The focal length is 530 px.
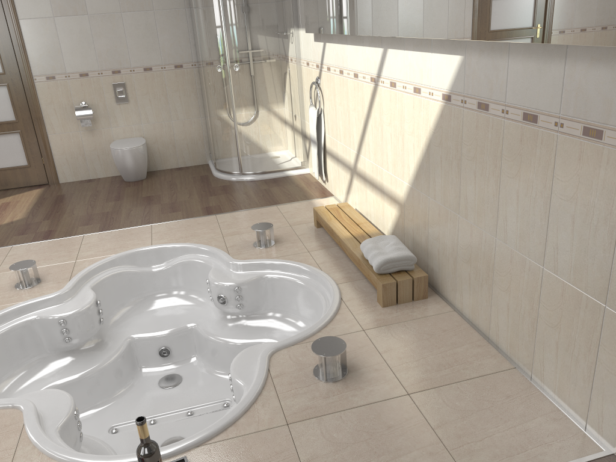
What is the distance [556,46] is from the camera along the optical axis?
5.74 ft

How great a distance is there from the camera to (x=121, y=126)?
546 cm

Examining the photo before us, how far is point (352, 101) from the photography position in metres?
3.72

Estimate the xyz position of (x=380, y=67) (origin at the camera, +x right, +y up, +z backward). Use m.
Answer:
(0.43, 0.97, -3.15)

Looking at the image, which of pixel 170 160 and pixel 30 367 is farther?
pixel 170 160

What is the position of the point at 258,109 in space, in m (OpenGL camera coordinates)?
(-0.45, 1.11, -4.91)

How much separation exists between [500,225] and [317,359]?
982 mm

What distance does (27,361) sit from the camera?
3.06 meters

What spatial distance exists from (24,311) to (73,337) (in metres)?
0.30

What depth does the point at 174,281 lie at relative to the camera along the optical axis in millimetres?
3741

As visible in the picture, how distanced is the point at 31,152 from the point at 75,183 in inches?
19.7

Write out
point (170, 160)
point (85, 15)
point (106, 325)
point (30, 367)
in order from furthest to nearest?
point (170, 160)
point (85, 15)
point (106, 325)
point (30, 367)

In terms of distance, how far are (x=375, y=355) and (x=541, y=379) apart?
68cm

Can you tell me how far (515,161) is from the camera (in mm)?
2051

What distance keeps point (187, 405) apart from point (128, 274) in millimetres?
1014

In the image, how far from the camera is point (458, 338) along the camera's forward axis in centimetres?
247

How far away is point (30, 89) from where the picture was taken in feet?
16.8

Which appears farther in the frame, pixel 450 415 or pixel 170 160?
pixel 170 160

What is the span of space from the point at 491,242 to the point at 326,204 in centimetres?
213

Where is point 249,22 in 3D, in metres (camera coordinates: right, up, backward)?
(-0.51, 1.81, -4.62)

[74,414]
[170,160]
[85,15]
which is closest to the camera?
[74,414]

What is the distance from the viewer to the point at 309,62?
15.1ft

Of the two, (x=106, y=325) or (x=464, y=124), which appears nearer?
(x=464, y=124)
